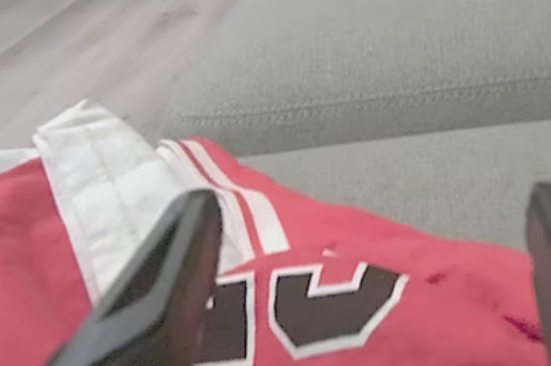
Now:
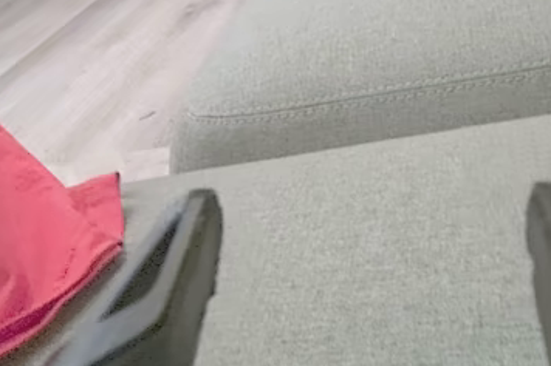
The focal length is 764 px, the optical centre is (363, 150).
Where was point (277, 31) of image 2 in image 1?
[260, 40]
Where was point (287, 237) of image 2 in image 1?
hidden
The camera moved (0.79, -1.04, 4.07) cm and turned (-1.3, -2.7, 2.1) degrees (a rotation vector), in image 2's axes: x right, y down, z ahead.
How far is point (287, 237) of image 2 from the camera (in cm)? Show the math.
Same point in image 1: hidden, so can't triangulate
Estimated depth ≈ 30.5 cm
